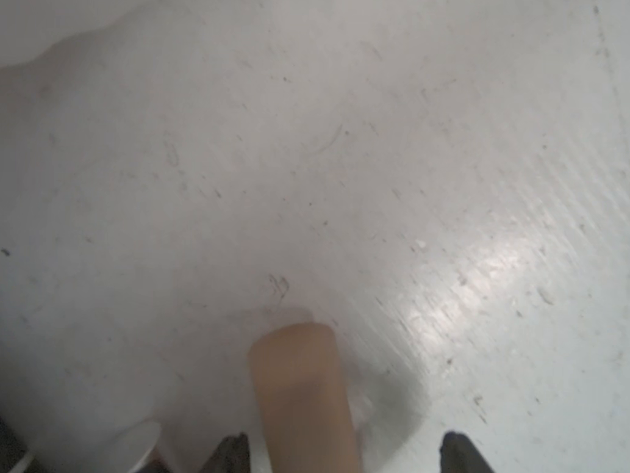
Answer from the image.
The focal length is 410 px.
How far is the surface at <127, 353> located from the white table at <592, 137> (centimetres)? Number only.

12.4

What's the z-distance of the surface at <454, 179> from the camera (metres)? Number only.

0.098

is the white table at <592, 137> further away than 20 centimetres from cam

nope

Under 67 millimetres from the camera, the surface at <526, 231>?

nope

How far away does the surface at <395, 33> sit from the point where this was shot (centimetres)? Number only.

9.1

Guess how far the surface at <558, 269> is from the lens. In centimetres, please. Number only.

10.5

